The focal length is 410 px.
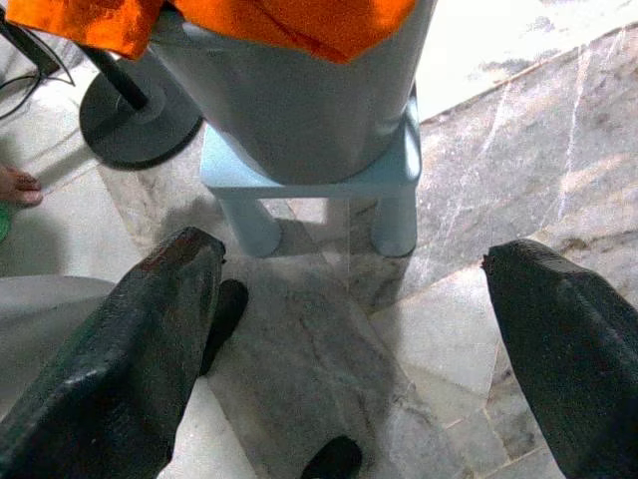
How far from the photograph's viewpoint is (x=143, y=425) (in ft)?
0.209

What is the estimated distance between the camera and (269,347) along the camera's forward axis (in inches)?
29.11

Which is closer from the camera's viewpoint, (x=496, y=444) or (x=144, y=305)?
(x=144, y=305)

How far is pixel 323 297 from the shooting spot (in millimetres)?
750

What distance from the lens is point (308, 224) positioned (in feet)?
2.580

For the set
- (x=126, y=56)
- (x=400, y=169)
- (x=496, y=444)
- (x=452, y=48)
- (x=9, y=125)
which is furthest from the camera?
(x=9, y=125)

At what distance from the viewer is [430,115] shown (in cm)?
81.7

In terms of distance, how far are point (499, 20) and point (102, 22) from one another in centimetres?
89.6

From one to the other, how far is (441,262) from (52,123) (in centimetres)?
92.7

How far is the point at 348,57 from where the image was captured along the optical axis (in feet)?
0.658

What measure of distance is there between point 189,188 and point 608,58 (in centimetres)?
89.5

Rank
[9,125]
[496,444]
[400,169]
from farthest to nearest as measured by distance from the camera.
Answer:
[9,125], [496,444], [400,169]

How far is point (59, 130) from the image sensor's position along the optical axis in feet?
3.032

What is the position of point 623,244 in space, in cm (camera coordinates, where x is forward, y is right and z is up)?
(71.1, 53.9, -1.0)

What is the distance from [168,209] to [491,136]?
0.671m

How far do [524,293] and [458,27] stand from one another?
0.946m

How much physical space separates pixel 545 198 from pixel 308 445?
62.1 cm

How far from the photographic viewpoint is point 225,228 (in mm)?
807

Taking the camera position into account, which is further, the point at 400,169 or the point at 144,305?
the point at 400,169

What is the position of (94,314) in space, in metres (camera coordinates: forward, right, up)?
(0.063, -0.036, -0.012)

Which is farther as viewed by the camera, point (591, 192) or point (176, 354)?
point (591, 192)

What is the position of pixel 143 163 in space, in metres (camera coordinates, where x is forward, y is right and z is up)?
(0.868, -0.385, 0.165)

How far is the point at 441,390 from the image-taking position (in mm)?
684
